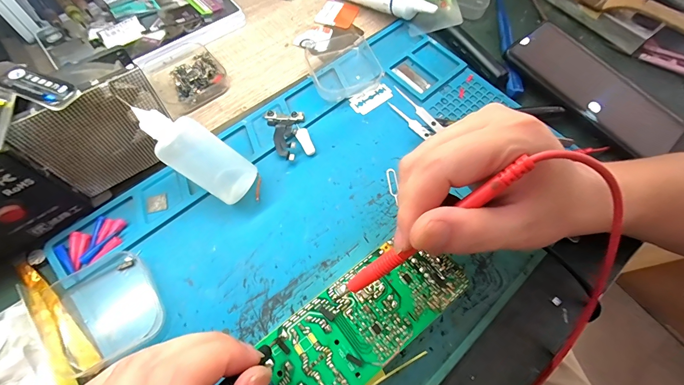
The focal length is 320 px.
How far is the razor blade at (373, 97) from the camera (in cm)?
30.4
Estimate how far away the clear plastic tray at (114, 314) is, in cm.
21.6
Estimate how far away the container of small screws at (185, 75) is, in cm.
29.8
